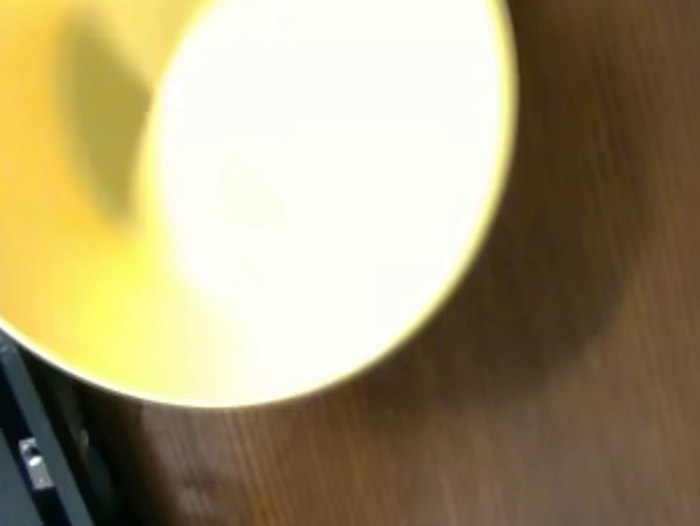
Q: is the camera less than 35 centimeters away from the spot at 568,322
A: Yes
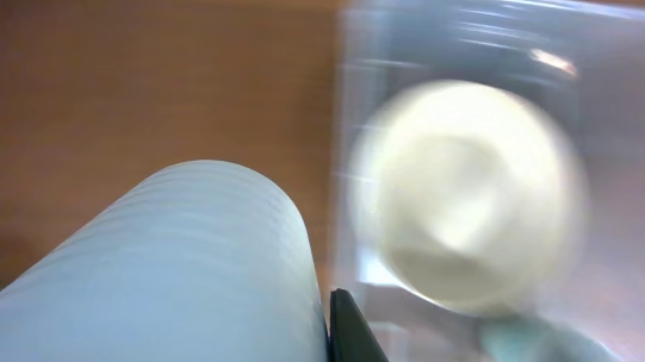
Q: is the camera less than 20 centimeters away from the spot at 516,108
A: No
